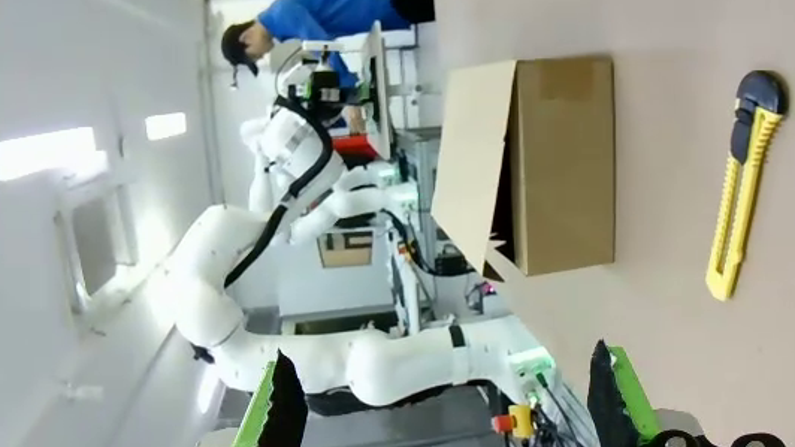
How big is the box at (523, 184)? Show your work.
True span: about 17.6 cm
Edge pixels: (523, 60), (523, 271)
Span in pixels = 271 - 60 = 211 px
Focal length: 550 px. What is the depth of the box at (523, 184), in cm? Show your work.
Distance = focal length * true span / span in pixels = 550 * 17.6 / 211 = 45.9 cm
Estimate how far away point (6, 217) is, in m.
1.832
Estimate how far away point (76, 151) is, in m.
2.570
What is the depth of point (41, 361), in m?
1.934
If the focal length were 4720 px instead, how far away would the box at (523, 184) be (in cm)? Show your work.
Distance = focal length * true span / span in pixels = 4720 * 17.6 / 211 = 393.7 cm
